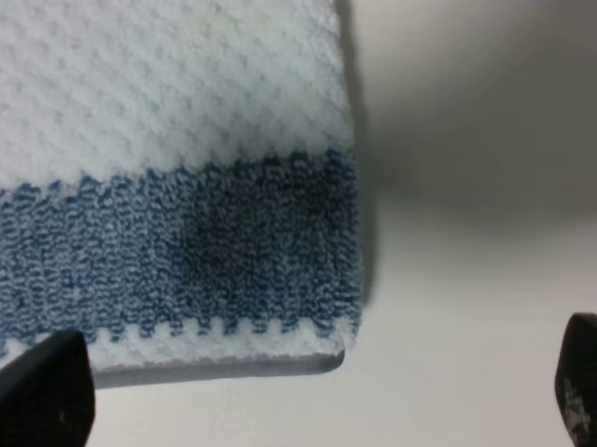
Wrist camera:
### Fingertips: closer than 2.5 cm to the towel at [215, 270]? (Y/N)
N

